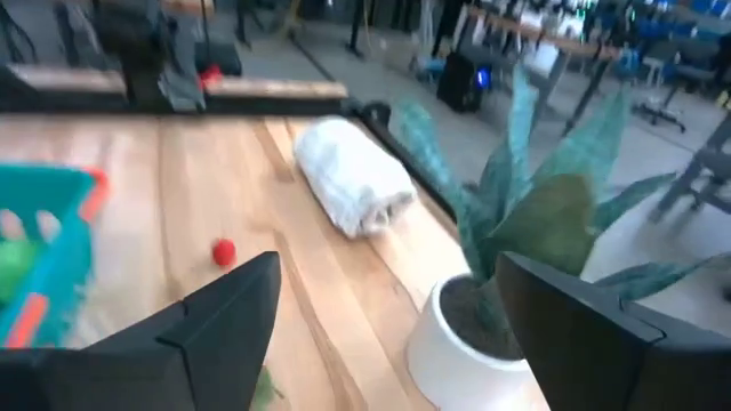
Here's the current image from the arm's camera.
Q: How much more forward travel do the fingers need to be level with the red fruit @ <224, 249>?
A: ~9.1 in
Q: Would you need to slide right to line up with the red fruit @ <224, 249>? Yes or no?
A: No
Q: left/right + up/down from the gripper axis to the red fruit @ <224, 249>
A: Left 5.8 in and down 4.5 in
